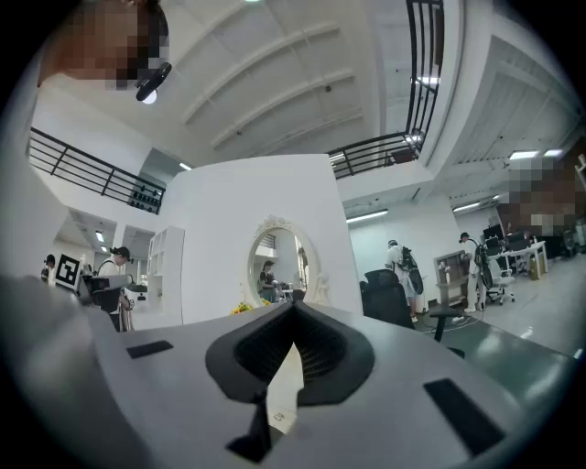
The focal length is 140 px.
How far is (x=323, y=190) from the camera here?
0.90 meters

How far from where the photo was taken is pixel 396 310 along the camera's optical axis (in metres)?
0.87

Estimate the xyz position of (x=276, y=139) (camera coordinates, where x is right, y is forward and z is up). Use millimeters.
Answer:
(-620, 4345, 3354)

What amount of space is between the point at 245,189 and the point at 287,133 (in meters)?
4.25

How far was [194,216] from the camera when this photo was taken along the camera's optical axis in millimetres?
1577

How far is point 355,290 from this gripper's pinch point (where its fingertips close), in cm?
71.8

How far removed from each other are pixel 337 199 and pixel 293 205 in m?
0.30

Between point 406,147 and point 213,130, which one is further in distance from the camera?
point 213,130

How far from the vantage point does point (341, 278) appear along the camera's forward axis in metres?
0.73

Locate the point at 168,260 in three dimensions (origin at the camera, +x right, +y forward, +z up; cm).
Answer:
(-158.8, 136.8, -33.4)

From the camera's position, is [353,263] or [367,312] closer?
[353,263]

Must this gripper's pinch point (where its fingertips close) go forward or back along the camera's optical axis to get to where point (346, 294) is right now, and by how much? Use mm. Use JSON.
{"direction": "forward", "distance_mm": 591}

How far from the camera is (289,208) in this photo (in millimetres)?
965

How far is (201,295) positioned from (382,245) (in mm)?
3552

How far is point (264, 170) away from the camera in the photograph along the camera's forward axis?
3.872 feet

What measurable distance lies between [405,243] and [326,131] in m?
4.31

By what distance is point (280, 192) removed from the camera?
1035 millimetres

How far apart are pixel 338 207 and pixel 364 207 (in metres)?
2.56

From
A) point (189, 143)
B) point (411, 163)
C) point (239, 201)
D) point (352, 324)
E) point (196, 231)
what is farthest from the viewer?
point (189, 143)

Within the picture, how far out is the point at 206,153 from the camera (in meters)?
4.24

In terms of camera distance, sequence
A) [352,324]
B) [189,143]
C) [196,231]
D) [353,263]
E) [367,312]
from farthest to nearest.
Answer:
[189,143] → [196,231] → [367,312] → [353,263] → [352,324]

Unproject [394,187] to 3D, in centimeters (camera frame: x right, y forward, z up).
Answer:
(166.6, 195.9, 78.2)

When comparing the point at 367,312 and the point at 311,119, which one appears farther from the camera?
the point at 311,119

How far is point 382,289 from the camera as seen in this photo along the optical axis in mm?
968

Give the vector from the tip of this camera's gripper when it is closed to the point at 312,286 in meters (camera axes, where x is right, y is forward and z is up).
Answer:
(0.108, 0.627, -0.236)

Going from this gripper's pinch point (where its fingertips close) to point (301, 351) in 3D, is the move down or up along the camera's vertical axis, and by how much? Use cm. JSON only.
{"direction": "down", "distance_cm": 4.1}

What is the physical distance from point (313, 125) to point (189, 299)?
5488 mm
